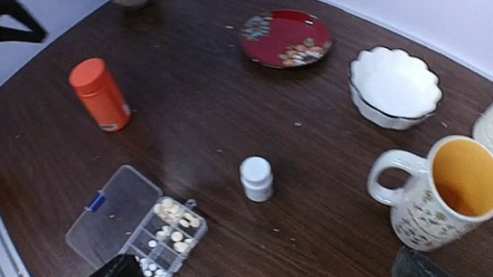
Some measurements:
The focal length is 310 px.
To move the pill box at pixel <130, 219> off the picture by the shortest route, should it be slid right or left?
Answer: left
Suppose the right side of the image were blacked out. Would the orange bottle at pixel <92, 81> be hidden?
Answer: no
